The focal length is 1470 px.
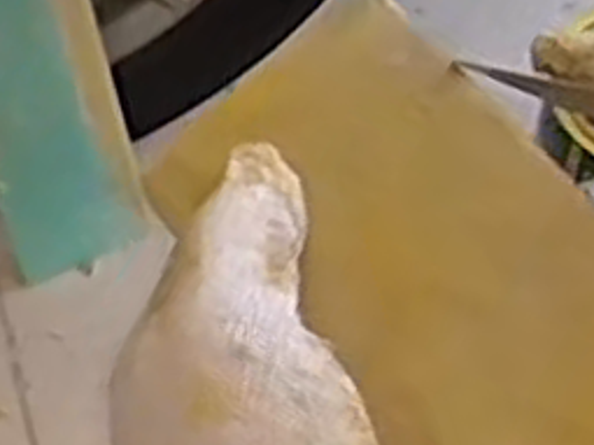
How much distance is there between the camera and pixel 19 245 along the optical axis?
3.374ft

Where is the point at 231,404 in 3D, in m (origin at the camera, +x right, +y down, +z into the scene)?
(-0.015, 0.040, 0.326)

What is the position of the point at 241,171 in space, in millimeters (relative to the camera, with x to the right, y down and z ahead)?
(-14, -13, 375)

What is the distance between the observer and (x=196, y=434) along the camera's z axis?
32.8cm

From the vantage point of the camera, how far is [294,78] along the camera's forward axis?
40.9 centimetres

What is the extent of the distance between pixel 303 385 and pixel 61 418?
2.240ft

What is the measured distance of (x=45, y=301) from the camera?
3.377 ft

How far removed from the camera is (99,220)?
1038mm

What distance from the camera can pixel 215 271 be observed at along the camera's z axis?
13.61 inches

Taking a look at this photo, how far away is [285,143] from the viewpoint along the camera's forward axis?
0.40 m

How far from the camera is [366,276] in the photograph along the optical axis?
0.37m

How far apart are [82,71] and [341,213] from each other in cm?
61.6

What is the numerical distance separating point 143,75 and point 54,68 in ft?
0.47

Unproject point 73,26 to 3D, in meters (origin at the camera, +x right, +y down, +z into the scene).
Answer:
(-0.142, -0.123, 0.948)

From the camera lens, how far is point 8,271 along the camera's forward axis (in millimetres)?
1040

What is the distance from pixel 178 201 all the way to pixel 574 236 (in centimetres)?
10.9
